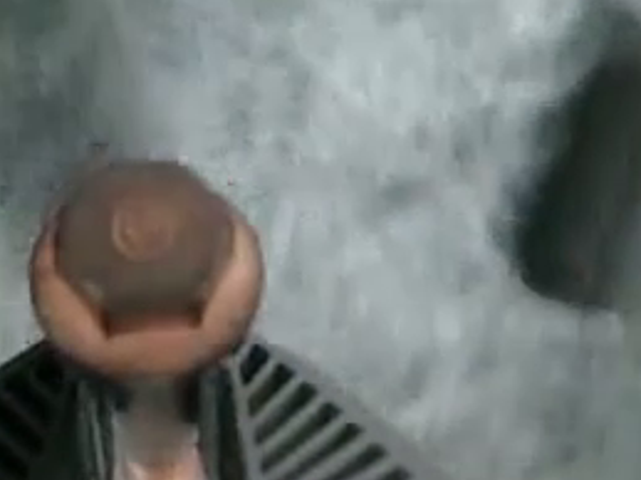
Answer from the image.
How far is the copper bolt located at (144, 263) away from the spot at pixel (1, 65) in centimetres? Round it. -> 6
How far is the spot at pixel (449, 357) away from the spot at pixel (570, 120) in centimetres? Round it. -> 4
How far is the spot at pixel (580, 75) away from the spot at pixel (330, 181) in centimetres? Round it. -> 4
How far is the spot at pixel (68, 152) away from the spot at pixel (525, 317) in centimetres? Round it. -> 7
